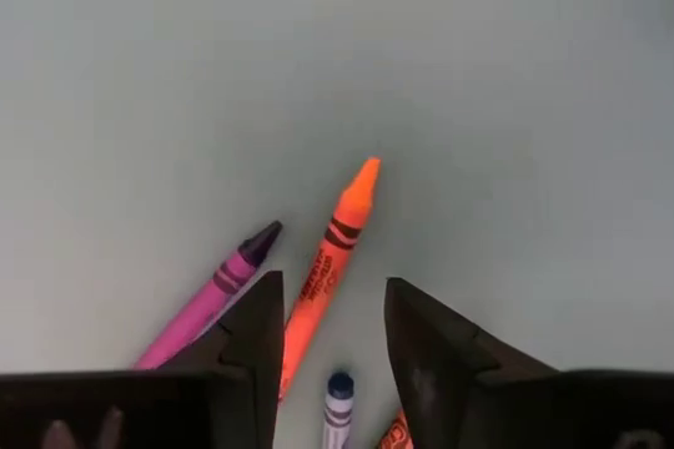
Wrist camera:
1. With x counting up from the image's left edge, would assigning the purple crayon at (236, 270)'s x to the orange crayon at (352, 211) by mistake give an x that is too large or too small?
Too small
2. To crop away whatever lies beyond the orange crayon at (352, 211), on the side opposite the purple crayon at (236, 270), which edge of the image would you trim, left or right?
Right
